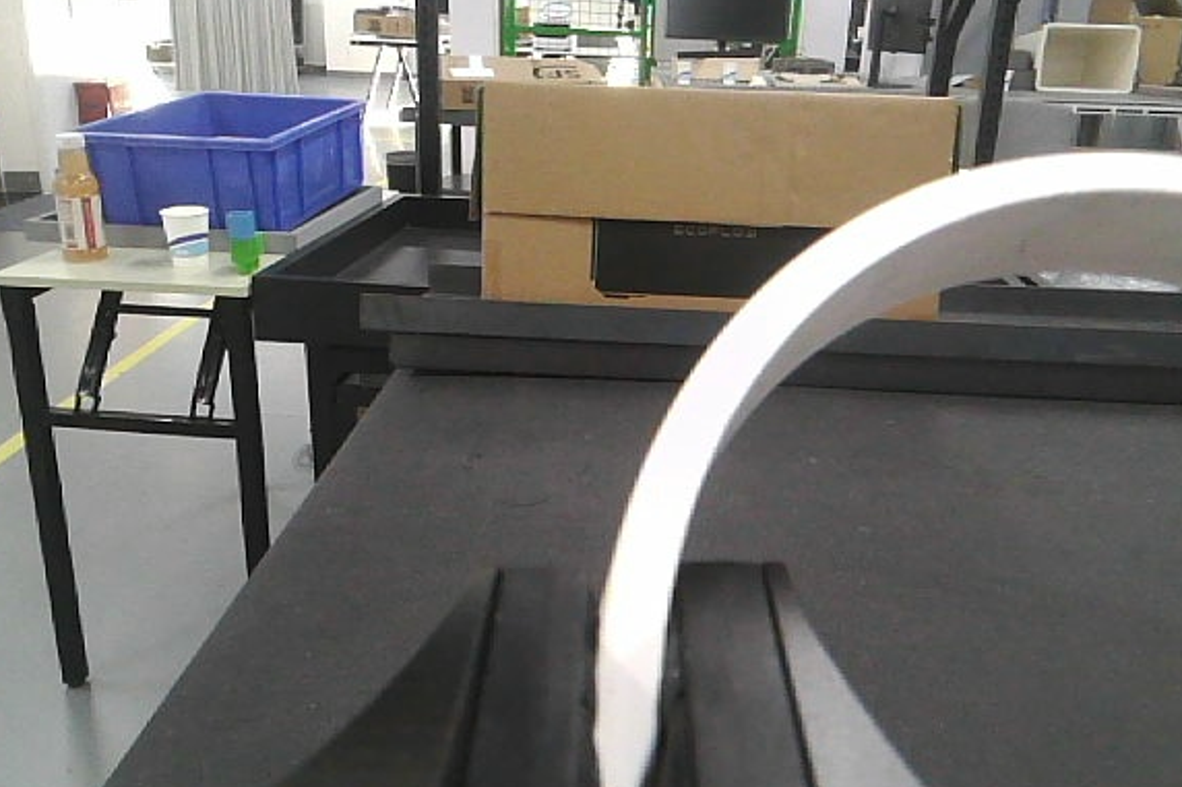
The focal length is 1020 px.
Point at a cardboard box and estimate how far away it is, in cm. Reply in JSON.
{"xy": [641, 195], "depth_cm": 104.6}
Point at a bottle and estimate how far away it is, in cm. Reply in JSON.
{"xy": [77, 189], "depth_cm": 163.0}
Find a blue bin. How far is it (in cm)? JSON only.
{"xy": [273, 158], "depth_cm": 172.6}
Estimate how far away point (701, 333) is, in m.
1.044
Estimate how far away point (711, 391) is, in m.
0.116
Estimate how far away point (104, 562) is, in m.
2.206
